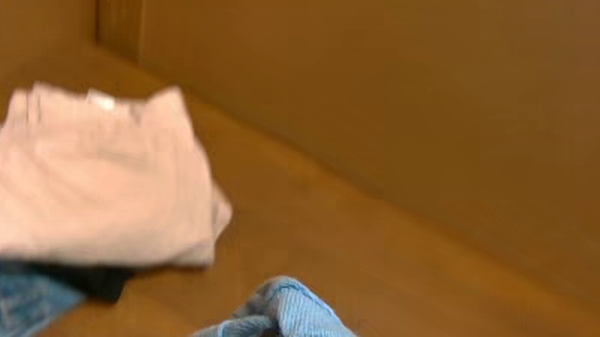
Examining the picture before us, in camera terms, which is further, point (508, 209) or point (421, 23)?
point (508, 209)

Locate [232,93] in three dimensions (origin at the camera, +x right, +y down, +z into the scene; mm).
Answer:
(-117, -129, 838)

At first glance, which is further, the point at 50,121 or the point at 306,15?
the point at 306,15

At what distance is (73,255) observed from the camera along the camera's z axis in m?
0.52

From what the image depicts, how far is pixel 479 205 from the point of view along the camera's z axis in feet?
2.58

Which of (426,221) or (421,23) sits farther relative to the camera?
(426,221)

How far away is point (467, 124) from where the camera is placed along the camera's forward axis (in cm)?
71.1

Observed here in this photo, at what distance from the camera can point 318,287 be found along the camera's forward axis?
2.232 ft

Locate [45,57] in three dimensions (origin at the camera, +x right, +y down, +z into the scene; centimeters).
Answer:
(-42.5, -18.6, 80.2)

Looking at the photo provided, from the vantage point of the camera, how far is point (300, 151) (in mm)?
853

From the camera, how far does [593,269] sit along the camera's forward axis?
0.78 metres

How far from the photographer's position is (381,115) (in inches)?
29.77

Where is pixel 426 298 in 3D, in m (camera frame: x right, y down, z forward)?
(0.190, 0.198, 0.731)

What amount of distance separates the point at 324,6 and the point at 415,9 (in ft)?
0.41

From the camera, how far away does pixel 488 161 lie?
735mm

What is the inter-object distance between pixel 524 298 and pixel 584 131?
0.981 feet

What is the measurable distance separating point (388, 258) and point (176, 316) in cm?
34.0

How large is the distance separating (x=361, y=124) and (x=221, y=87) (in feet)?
0.82

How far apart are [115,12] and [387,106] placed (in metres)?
0.49

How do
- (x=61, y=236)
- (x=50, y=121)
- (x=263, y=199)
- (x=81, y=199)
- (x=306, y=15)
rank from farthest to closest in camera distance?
(x=263, y=199) → (x=306, y=15) → (x=50, y=121) → (x=81, y=199) → (x=61, y=236)

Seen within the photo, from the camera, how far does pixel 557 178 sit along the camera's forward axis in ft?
2.33

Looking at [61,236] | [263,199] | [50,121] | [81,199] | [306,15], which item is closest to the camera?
[61,236]

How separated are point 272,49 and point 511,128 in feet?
1.21
